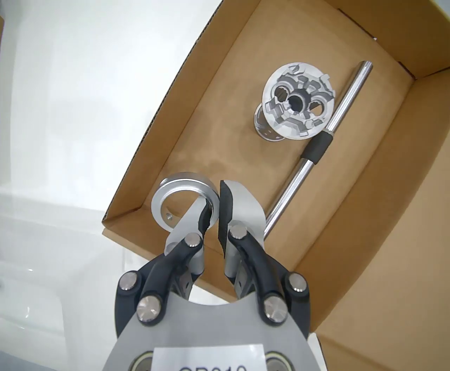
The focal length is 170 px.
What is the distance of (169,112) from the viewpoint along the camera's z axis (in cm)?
13.6

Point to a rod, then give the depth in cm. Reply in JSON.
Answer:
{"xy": [338, 112], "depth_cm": 18.1}

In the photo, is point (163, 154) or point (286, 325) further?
point (163, 154)

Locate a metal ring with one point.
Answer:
[185,178]

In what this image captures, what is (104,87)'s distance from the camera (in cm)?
17.5

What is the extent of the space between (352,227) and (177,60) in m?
0.256

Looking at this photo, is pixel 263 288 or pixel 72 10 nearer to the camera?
pixel 263 288

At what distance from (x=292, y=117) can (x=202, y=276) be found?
5.99 inches

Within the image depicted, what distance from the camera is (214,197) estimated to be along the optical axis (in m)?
0.115

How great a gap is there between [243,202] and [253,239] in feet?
0.075

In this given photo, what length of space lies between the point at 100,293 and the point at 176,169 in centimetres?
19.2

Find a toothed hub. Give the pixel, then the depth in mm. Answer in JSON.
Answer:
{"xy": [308, 121], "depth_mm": 126}

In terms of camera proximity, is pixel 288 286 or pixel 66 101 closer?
pixel 288 286

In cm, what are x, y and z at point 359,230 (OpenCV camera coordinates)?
(14.3, 5.1, 16.5)

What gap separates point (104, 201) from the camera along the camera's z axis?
0.192 metres

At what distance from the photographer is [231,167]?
7.31 inches

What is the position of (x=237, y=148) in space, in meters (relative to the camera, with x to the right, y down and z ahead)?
(0.019, -0.034, 0.184)

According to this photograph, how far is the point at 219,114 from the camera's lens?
0.593 feet

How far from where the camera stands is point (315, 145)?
17.8 centimetres

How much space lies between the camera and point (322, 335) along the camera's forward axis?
0.477ft
